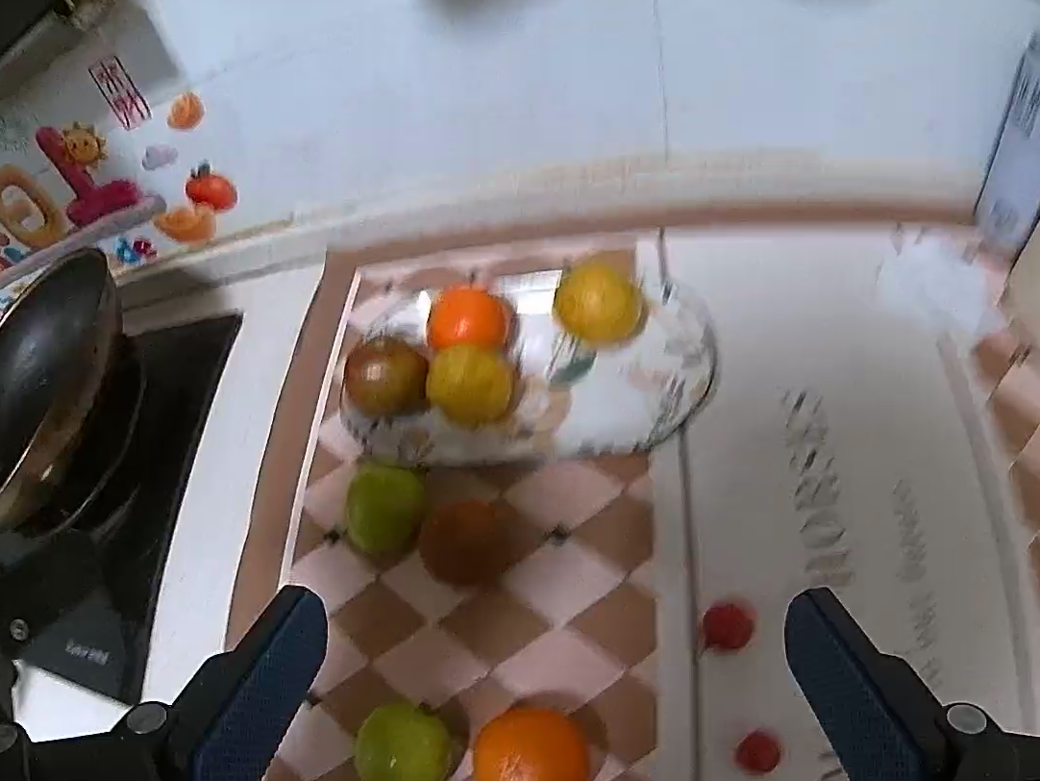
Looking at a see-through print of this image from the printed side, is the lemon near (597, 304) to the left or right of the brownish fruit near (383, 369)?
right
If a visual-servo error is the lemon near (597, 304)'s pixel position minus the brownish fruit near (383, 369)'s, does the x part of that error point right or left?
right
